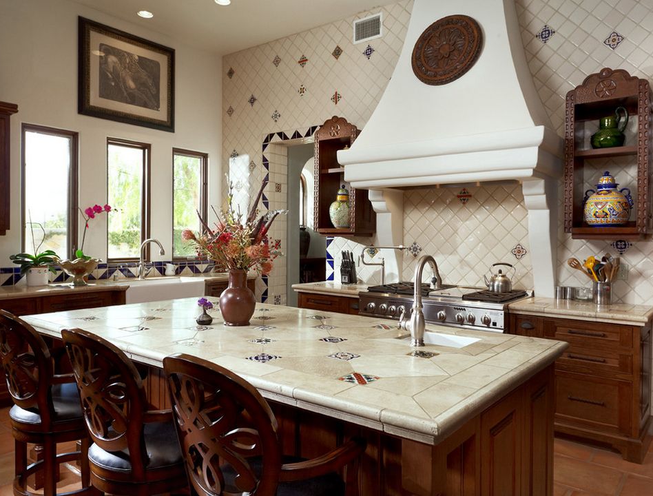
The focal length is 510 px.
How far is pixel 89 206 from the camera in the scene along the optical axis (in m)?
5.01

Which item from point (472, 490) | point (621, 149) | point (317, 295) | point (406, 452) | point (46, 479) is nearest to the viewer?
point (406, 452)

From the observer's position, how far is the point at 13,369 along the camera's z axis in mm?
2155

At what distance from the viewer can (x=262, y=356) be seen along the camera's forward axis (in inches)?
76.5

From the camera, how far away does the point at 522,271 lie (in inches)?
163

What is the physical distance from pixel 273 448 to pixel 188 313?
5.91 ft

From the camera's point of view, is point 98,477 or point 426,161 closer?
point 98,477

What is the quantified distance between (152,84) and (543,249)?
436 centimetres

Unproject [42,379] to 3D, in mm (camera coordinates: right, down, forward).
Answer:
(-1172, 544, 2077)

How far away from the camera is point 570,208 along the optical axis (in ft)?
11.7

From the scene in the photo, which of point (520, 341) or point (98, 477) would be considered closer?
point (98, 477)

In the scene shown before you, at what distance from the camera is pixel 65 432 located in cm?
217

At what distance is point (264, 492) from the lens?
1.37 meters

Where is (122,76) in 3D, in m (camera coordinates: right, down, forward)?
(-2.14, -1.80, 5.26)

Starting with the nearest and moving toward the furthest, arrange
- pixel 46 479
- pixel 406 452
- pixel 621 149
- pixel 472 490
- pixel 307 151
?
pixel 406 452, pixel 472 490, pixel 46 479, pixel 621 149, pixel 307 151

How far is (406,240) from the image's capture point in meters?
4.81

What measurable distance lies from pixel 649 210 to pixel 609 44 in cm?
125

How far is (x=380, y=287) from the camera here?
4365 millimetres

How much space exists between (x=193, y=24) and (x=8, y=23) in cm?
175

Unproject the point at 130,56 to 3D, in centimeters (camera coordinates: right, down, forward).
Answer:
(-209, -204, 534)

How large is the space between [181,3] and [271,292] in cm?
322

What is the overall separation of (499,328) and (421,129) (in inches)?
64.3

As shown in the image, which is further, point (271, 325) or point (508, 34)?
point (508, 34)
